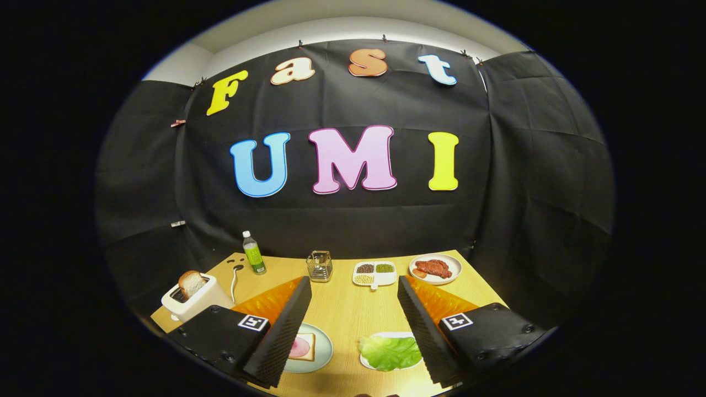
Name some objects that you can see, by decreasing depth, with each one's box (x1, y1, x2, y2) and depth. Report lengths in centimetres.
purple letter M: [309, 125, 397, 194]; 72.9 cm
green labeled plastic bottle: [243, 230, 266, 275]; 61.1 cm
white divided tray: [352, 261, 398, 291]; 57.9 cm
reddish brown cooked meat: [415, 260, 452, 278]; 57.6 cm
white round plate: [409, 254, 462, 285]; 56.8 cm

